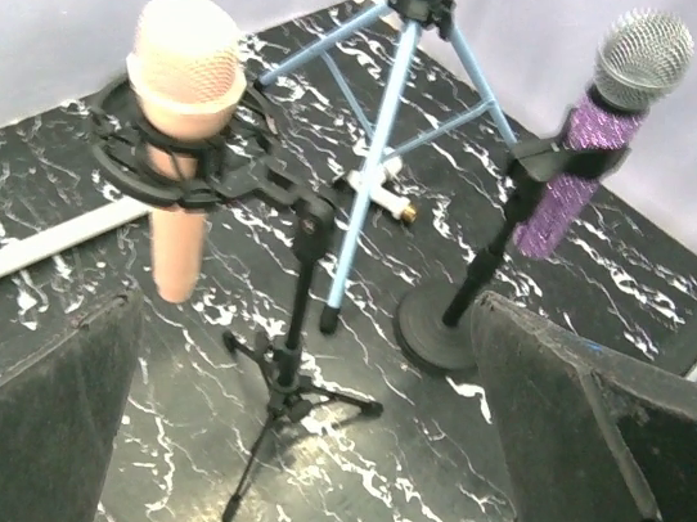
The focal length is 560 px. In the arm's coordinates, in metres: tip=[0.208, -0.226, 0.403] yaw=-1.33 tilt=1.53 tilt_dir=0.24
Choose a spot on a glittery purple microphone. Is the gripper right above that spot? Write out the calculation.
Glittery purple microphone: pixel (643, 57)
Where the gripper would land: below the image
Gap right in the image ≈ 0.202 m
Gap up in the image ≈ 0.202 m
Image right, in the arm's axes = (cos(yaw), sin(yaw)) = (cos(-1.33), sin(-1.33)) = (0.238, -0.971)
Image up, in the arm's axes = (-sin(yaw), cos(yaw)) = (0.971, 0.238)
Move = gap right × image right + gap up × image up = 0.202 × (0.238, -0.971) + 0.202 × (0.971, 0.238) = (0.244, -0.148) m
Target = tip + move = (0.208, -0.226) + (0.244, -0.148) = (0.452, -0.374) m
Distance to move = √(0.244² + (-0.148)²) = 0.285 m
Lined up (within 0.02 m)? 0.285 ≥ 0.02, so no
